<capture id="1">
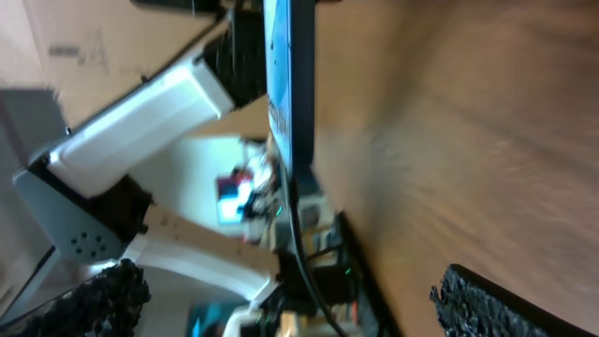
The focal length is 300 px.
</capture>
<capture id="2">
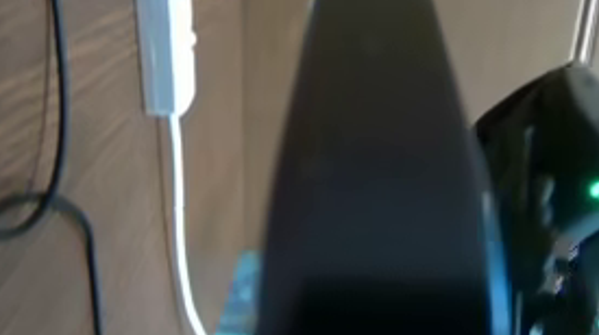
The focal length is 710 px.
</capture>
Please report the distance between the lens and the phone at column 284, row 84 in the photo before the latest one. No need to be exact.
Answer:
The phone at column 284, row 84 in the photo before the latest one sits about 9cm away.
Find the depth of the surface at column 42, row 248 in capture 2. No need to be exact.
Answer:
Close to 38cm.
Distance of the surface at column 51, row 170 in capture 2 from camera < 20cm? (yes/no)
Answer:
no
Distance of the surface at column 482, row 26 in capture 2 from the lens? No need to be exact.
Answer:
It's about 88cm away.
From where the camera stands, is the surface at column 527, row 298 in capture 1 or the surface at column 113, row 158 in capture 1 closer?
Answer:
The surface at column 527, row 298 in capture 1, I think.
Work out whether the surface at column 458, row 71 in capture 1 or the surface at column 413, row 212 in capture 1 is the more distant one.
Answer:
It's the surface at column 413, row 212 in capture 1.
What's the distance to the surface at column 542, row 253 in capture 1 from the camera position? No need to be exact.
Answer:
19cm, roughly.
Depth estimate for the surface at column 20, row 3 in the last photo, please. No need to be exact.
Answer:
Looks like 34cm.
